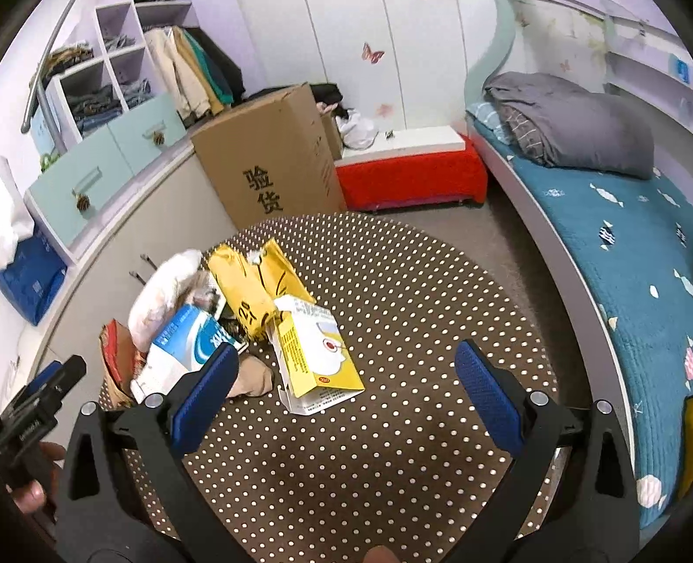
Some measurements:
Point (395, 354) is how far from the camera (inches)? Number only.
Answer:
8.9
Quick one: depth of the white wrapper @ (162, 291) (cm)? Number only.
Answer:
23.0
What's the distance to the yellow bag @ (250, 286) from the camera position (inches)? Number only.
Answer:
8.6
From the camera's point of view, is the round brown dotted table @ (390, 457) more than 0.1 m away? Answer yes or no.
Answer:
yes
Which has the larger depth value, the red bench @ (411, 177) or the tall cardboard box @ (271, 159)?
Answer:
red bench
